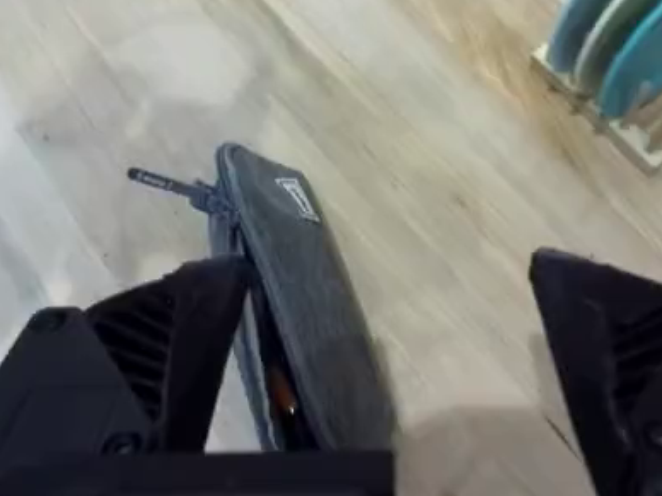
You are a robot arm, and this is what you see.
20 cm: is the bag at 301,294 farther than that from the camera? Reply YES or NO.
YES
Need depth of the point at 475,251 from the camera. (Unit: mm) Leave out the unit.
444
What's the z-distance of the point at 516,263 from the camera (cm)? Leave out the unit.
43.7
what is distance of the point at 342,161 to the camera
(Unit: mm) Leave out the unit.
479
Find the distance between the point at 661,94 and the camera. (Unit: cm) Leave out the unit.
44.0
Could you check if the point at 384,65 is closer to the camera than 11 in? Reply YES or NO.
NO
